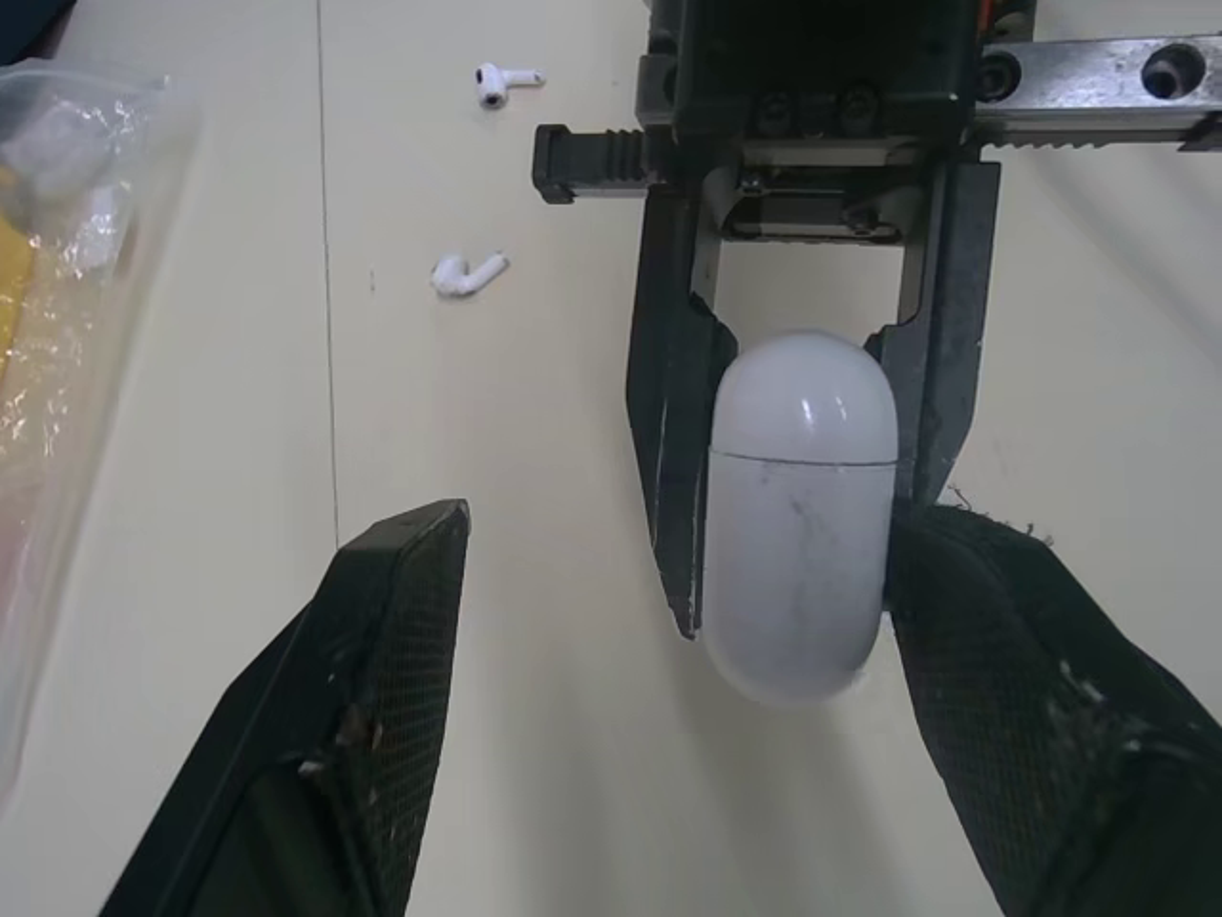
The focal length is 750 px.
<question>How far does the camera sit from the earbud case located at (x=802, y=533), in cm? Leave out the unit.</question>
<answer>8.7</answer>
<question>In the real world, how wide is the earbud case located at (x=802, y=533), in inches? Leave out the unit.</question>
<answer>0.9</answer>
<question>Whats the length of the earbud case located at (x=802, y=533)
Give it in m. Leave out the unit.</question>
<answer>0.045</answer>
